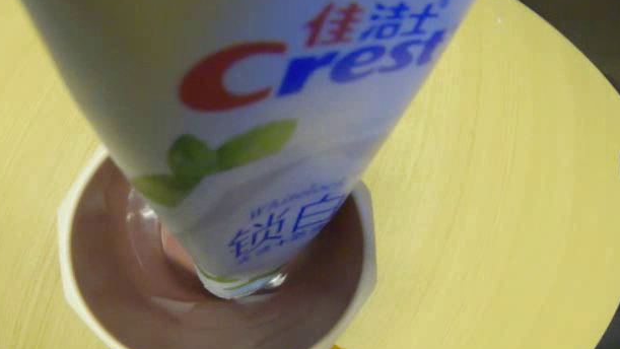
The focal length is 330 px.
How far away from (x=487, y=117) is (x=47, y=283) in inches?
14.51

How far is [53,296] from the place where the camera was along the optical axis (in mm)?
147

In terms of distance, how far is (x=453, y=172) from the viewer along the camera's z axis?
0.234m

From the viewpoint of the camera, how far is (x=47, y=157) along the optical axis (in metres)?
0.161

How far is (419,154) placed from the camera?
0.228 metres

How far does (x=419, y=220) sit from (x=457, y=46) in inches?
7.27

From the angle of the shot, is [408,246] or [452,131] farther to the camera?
[452,131]

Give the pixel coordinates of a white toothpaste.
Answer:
[232, 26]

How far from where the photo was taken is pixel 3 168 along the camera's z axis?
0.489 ft

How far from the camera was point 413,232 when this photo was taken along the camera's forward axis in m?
0.217

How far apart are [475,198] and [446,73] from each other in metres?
0.117

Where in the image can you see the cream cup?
[90,305]

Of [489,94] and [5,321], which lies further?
[489,94]

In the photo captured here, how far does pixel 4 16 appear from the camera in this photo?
0.158 m

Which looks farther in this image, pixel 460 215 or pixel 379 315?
pixel 460 215

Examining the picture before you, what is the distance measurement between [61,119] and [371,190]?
0.710 ft

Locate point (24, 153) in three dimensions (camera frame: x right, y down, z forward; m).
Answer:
(-0.189, -0.015, 0.156)

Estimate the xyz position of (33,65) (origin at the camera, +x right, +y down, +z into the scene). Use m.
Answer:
(-0.200, -0.095, 0.164)

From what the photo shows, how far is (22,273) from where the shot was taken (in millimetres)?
143
